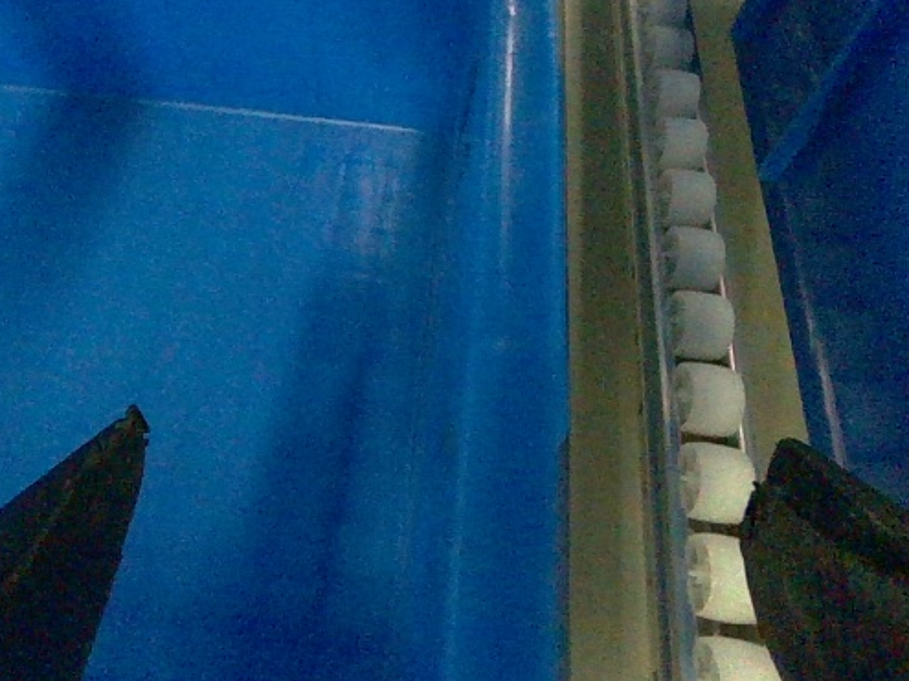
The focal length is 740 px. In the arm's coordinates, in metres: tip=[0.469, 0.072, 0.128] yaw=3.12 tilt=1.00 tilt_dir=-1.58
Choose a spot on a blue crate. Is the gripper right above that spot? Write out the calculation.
Blue crate: pixel (840, 35)
Spot straight below the gripper: (433, 446)
Gap right in the image ≈ 0.189 m
Gap up in the image ≈ 0.214 m
Image right, in the arm's axes = (cos(yaw), sin(yaw)) = (cos(3.12), sin(3.12)) = (-1.000, 0.022)
Image up, in the arm's axes = (-sin(yaw), cos(yaw)) = (-0.022, -1.000)
Move = gap right · image right + gap up · image up = 0.189 · (-1.000, 0.022) + 0.214 · (-0.022, -1.000) = (-0.194, -0.210) m
Target = tip + move = (0.469, 0.072) + (-0.194, -0.210) = (0.275, -0.138) m
Distance to move = √((-0.194)² + (-0.210)²) = 0.286 m
Lined up (within 0.02 m)? 0.286 ≥ 0.02, so no
